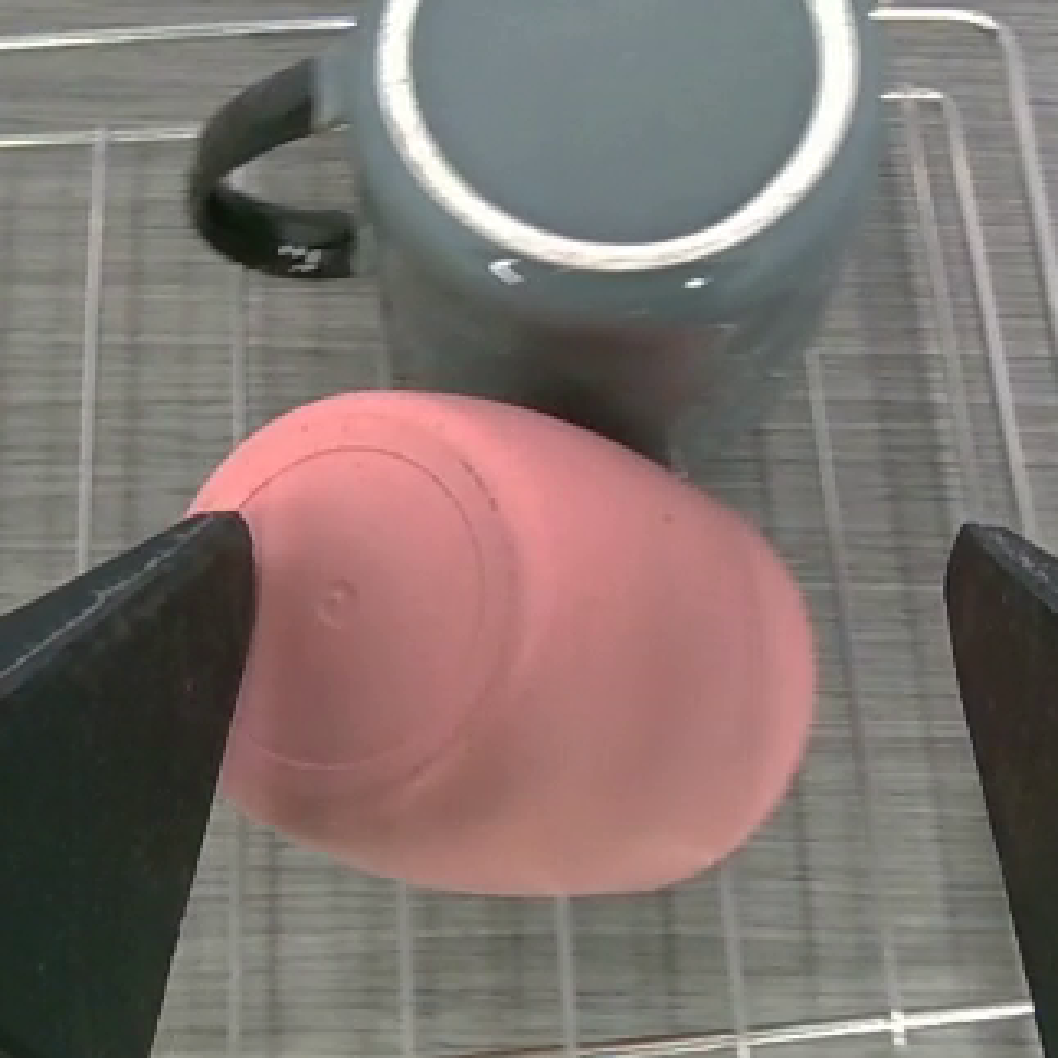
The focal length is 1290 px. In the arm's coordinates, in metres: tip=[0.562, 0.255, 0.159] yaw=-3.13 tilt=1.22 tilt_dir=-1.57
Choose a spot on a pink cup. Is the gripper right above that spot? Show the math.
Pink cup: at (532, 666)
Spot straight below the gripper: (594, 585)
Gap right in the image: about -0.007 m
Gap up in the image: about -0.010 m
Image right, in the arm's axes = (cos(yaw), sin(yaw)) = (cos(-3.13), sin(-3.13)) = (-1.000, -0.012)
Image up, in the arm's axes = (-sin(yaw), cos(yaw)) = (0.012, -1.000)
Move = gap right * image right + gap up * image up = -0.007 * (-1.000, -0.012) + (-0.010) * (0.012, -1.000) = (0.007, 0.010) m
Goal = tip + move = (0.562, 0.255) + (0.007, 0.010) = (0.569, 0.265) m
Length of the move = sqrt(0.007^2 + 0.010^2) = 0.012 m
Lined up (within 0.02 m)? 0.012 < 0.02, so yes
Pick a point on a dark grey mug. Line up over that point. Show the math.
Dark grey mug: at (597, 86)
Spot straight below the gripper: (594, 585)
Gap right in the image: about 0.000 m
Gap up in the image: about 0.074 m
Image right, in the arm's axes = (cos(yaw), sin(yaw)) = (cos(-3.13), sin(-3.13)) = (-1.000, -0.012)
Image up, in the arm's axes = (-sin(yaw), cos(yaw)) = (0.012, -1.000)
Move = gap right * image right + gap up * image up = 0.000 * (-1.000, -0.012) + 0.074 * (0.012, -1.000) = (0.001, -0.074) m
Goal = tip + move = (0.562, 0.255) + (0.001, -0.074) = (0.563, 0.181) m
Length of the move = sqrt(0.001^2 + (-0.074)^2) = 0.074 m
Lined up before the move (within 0.02 m)? 0.074 >= 0.02, so no
